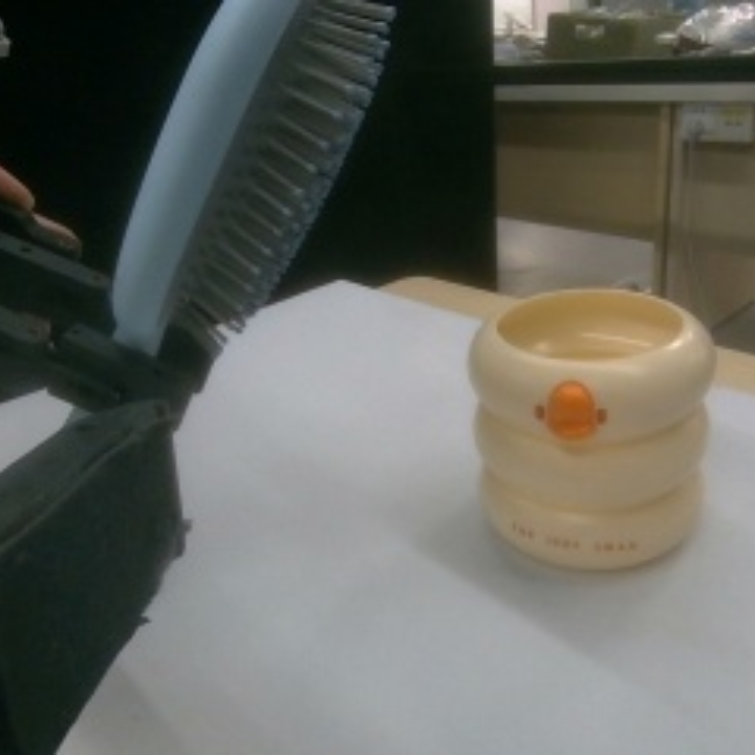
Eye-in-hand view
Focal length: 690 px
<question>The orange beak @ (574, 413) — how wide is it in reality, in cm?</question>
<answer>2.2 centimeters</answer>
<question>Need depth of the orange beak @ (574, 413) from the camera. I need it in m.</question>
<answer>0.255 meters</answer>
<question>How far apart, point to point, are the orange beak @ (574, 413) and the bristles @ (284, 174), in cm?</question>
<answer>13.5 centimeters</answer>
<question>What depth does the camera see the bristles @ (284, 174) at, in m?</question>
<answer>0.179 meters</answer>
